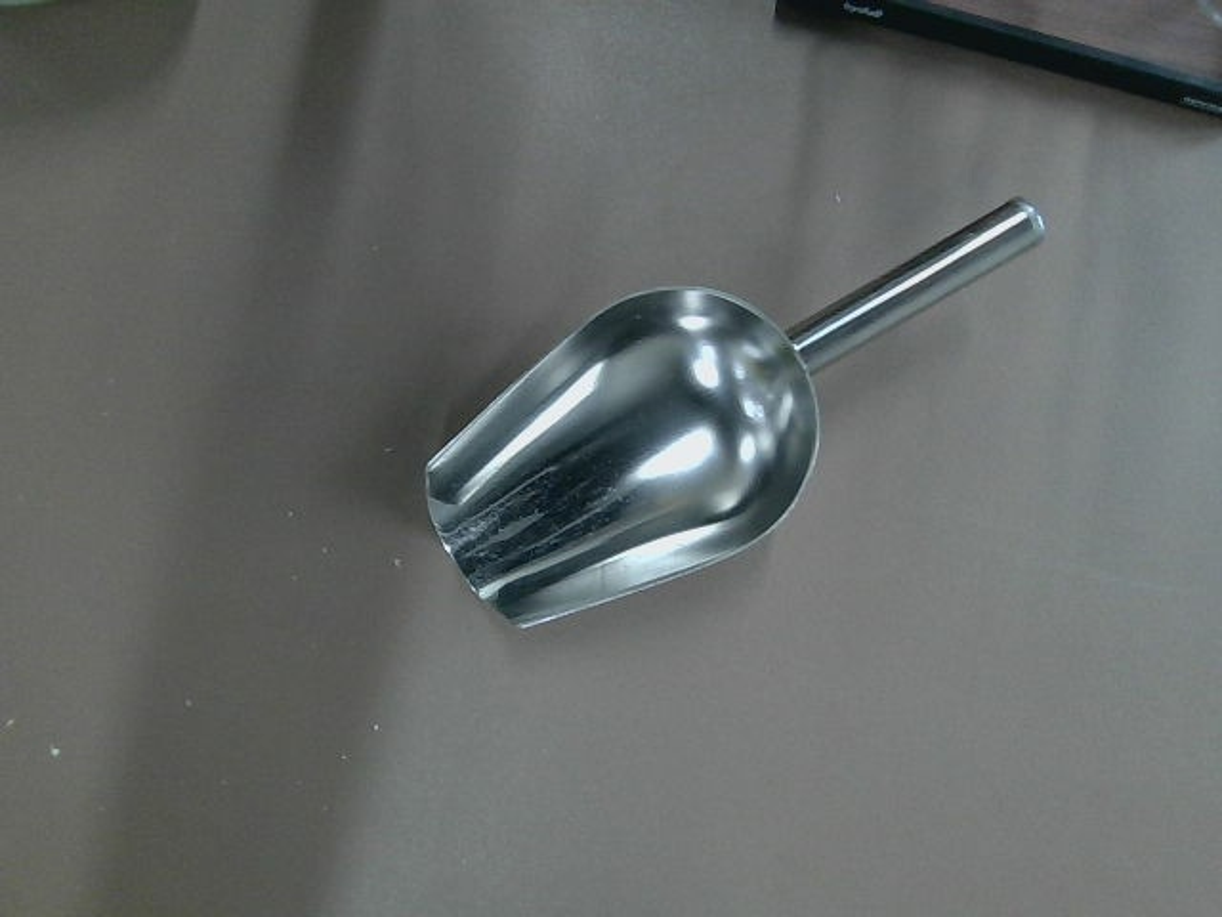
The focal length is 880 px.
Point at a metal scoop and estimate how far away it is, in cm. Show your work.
Position in the image: (652, 449)
Edges: (668, 289), (809, 470)
Size in pixels = sqrt((809 - 668)^2 + (470 - 289)^2) = 229 px
Real size: about 8.1 cm
Distance from the camera = focal length * real size / size in pixels = 880 * 8.1 / 229 = 31.1 cm
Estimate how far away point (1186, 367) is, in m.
0.36
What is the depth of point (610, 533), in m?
0.33
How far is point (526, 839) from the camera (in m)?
0.34
